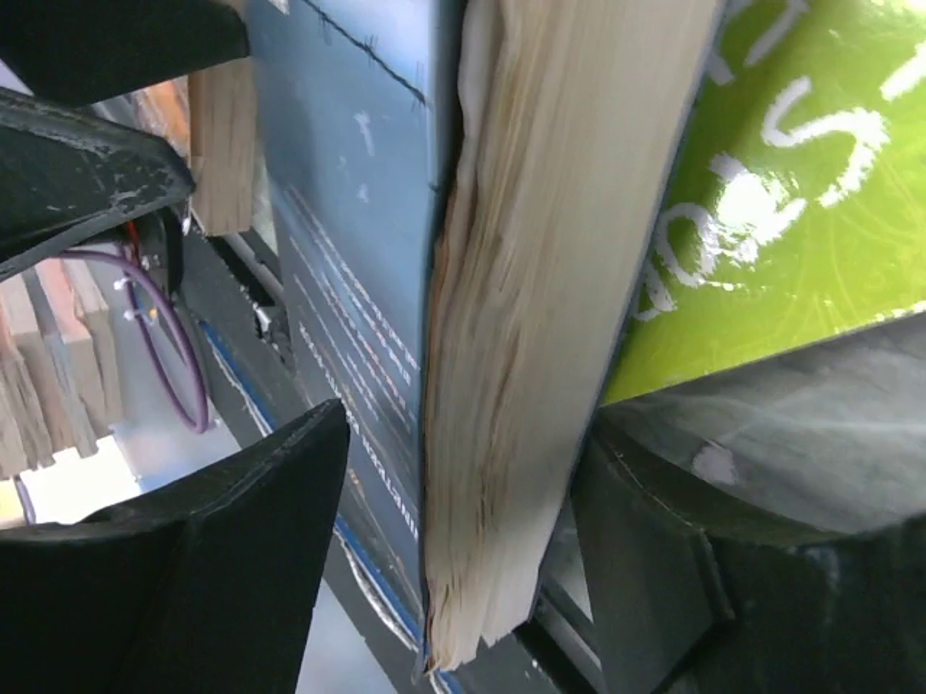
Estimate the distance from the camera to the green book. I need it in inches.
3.1 inches
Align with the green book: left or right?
right
